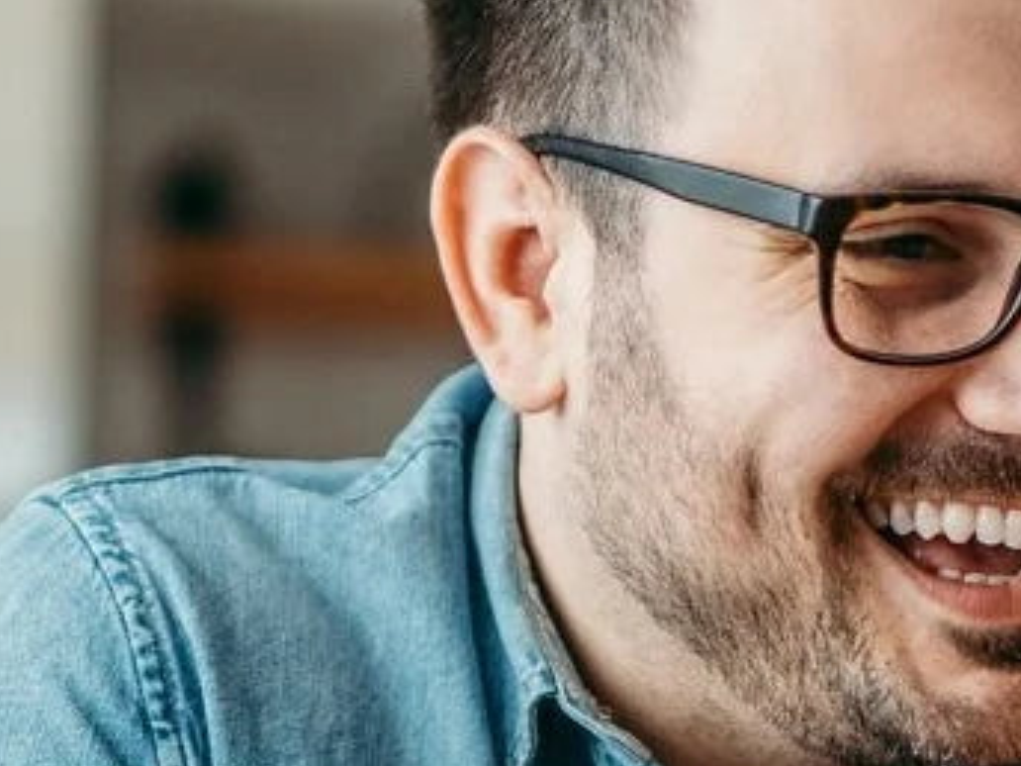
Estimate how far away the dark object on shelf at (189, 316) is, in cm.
228.7
